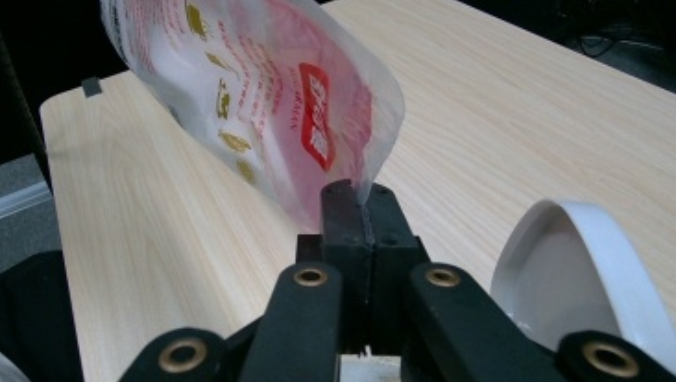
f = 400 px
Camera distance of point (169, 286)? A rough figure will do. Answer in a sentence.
It's roughly 31cm from the lens.

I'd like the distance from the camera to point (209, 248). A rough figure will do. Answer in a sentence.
I'd estimate 33cm.

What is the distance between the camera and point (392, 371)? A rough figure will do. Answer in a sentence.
It's roughly 25cm from the lens.

